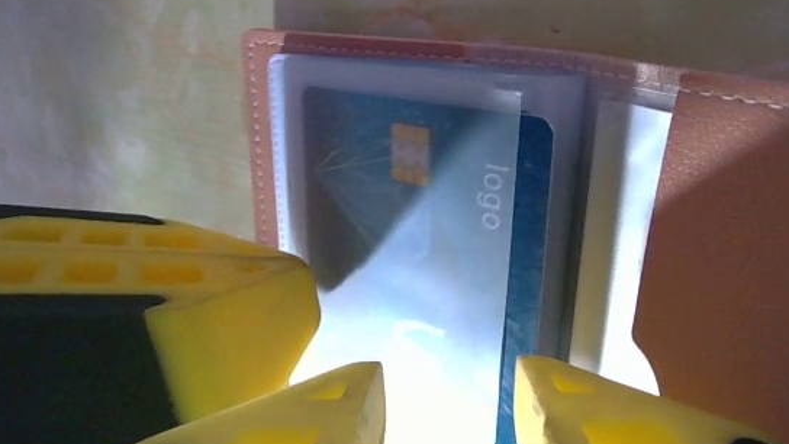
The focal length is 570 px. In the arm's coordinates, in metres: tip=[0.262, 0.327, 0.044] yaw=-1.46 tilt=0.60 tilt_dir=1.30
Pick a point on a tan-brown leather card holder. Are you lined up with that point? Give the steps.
Tan-brown leather card holder: at (769, 295)
Going straight down, the gripper lands at: (490, 346)
Gap right in the image ≈ 0.044 m
Gap up in the image ≈ 0.017 m
Image right, in the arm's axes = (cos(yaw), sin(yaw)) = (cos(-1.46), sin(-1.46)) = (0.111, -0.994)
Image up, in the arm's axes = (-sin(yaw), cos(yaw)) = (0.994, 0.111)
Move = gap right × image right + gap up × image up = 0.044 × (0.111, -0.994) + 0.017 × (0.994, 0.111) = (0.022, -0.042) m
New position = tip + move = (0.262, 0.327) + (0.022, -0.042) = (0.284, 0.285) m
Length of the move = √(0.022² + (-0.042)²) = 0.047 m
Lined up (within 0.02 m)? 0.047 ≥ 0.02, so no
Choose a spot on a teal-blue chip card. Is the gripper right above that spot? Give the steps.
Teal-blue chip card: at (406, 208)
Going straight down, the gripper lands at: (490, 346)
Gap right in the image ≈ -0.017 m
Gap up in the image ≈ 0.024 m
Image right, in the arm's axes = (cos(yaw), sin(yaw)) = (cos(-1.46), sin(-1.46)) = (0.111, -0.994)
Image up, in the arm's axes = (-sin(yaw), cos(yaw)) = (0.994, 0.111)
Move = gap right × image right + gap up × image up = -0.017 × (0.111, -0.994) + 0.024 × (0.994, 0.111) = (0.022, 0.020) m
New position = tip + move = (0.262, 0.327) + (0.022, 0.020) = (0.284, 0.347) m
Length of the move = √(0.022² + 0.020²) = 0.030 m
Lined up (within 0.02 m)? 0.030 ≥ 0.02, so no
